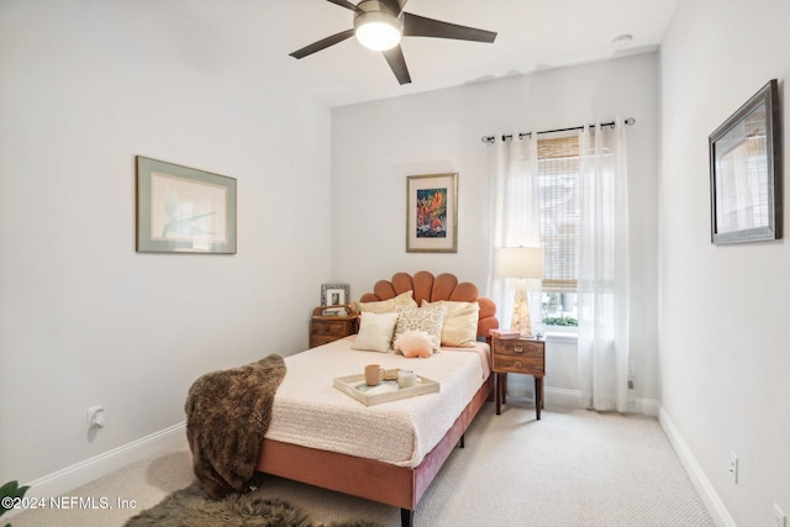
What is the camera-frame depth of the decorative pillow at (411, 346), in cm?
323.0
